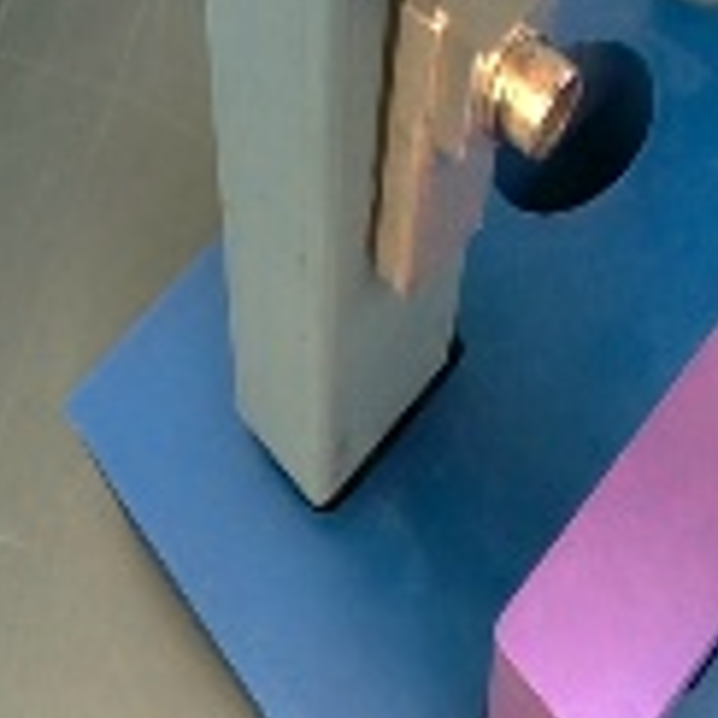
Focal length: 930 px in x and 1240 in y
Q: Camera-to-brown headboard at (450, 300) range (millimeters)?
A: I don't see a brown headboard.
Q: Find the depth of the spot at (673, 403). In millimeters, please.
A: 135 millimetres.
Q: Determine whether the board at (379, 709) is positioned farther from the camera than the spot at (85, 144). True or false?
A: False.
